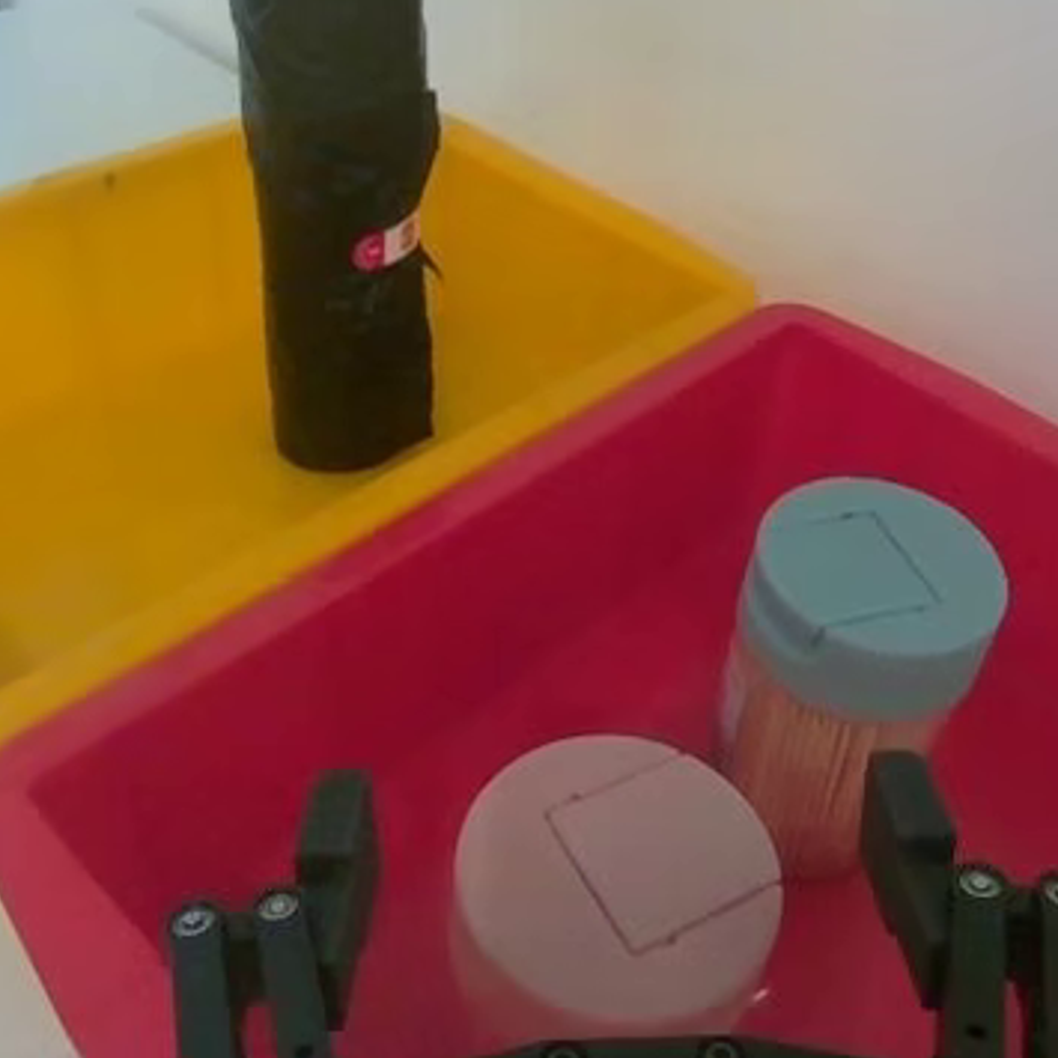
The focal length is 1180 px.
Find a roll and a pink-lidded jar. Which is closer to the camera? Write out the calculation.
Roll: at (341, 156), depth ≈ 28.0 cm
Pink-lidded jar: at (621, 865), depth ≈ 17.5 cm
Comparison: 17.5 < 28.0
Answer: pink-lidded jar
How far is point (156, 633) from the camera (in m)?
0.23
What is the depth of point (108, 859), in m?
0.22
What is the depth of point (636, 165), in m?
0.41
